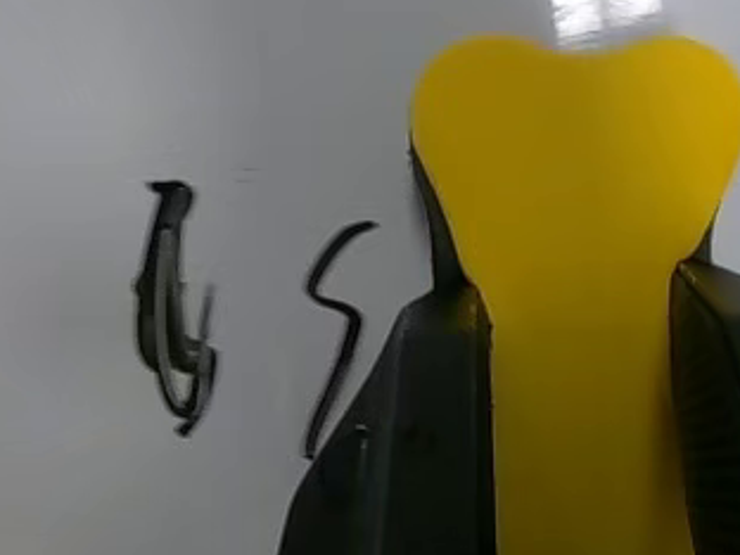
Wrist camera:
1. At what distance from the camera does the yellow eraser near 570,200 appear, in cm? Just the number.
9.2
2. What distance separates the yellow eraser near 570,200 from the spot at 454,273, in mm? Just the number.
14
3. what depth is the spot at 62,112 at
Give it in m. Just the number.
0.125
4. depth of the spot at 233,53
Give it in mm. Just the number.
122
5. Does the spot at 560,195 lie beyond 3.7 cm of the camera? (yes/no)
Yes
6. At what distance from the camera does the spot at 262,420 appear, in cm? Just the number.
12.5
